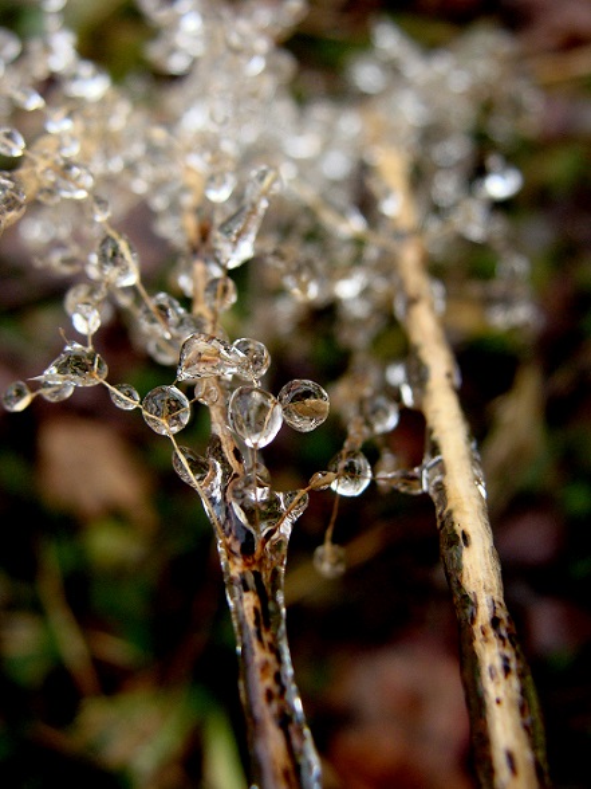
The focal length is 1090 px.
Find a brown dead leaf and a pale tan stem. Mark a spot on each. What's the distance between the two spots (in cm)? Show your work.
Brown dead leaf: pixel (93, 471), depth: about 22.5 cm
Pale tan stem: pixel (467, 534), depth: about 14.0 cm
Difference across the image: about 6.4 cm
Depth difference = 22.5 - 14.0 = 8.5 cm
Distance = sqrt(difference across the image^2 + depth difference^2) = sqrt(6.4^2 + 8.5^2) = 10.6 cm
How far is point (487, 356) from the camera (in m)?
0.23
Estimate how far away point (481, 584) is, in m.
0.14
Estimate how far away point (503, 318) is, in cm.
22.2
